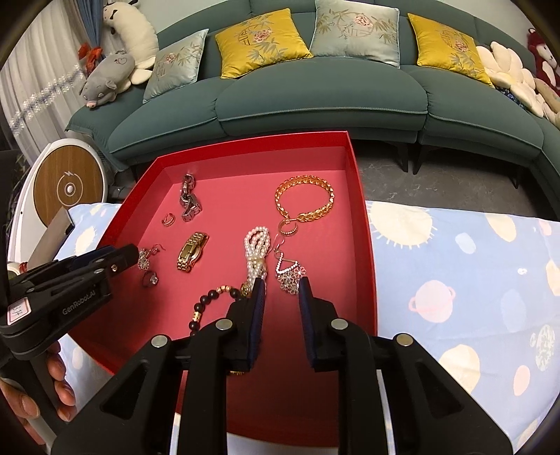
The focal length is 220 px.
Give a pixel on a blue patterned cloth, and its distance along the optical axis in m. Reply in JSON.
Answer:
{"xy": [455, 262], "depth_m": 0.135}

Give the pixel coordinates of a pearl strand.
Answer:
(258, 252)

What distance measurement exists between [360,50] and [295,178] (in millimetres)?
882

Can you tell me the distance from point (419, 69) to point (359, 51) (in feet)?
0.874

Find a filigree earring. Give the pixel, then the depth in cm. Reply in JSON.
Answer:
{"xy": [290, 274], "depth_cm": 15.9}

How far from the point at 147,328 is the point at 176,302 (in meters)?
0.040

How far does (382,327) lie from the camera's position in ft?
0.402

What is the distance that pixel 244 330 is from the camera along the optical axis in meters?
0.076

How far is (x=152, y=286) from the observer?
175 mm

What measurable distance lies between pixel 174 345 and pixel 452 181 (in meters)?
1.002

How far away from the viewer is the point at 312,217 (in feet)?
0.617

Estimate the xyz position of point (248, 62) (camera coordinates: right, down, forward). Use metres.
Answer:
(-0.138, -0.718, 0.730)

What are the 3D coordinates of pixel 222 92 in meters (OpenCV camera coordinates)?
(-0.205, -0.476, 0.639)

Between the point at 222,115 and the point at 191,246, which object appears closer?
the point at 191,246

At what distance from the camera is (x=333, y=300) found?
142 mm

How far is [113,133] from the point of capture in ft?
2.548

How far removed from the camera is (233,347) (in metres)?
0.068

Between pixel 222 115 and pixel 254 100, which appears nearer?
pixel 254 100

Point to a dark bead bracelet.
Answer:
(205, 301)

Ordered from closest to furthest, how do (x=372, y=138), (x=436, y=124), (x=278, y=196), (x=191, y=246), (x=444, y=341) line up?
1. (x=444, y=341)
2. (x=191, y=246)
3. (x=278, y=196)
4. (x=436, y=124)
5. (x=372, y=138)

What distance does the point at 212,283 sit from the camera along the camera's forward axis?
0.168m
